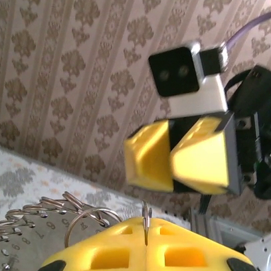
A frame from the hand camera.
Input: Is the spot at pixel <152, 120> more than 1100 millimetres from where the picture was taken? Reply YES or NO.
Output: NO
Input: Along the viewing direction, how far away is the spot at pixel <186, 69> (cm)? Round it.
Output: 22 centimetres
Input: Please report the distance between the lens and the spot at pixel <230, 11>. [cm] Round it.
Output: 59 centimetres
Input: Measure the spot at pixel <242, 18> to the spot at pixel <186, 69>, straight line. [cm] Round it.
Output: 48 centimetres
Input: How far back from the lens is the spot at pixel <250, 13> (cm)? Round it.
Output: 59 centimetres
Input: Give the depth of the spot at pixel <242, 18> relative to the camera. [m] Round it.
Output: 0.60 metres
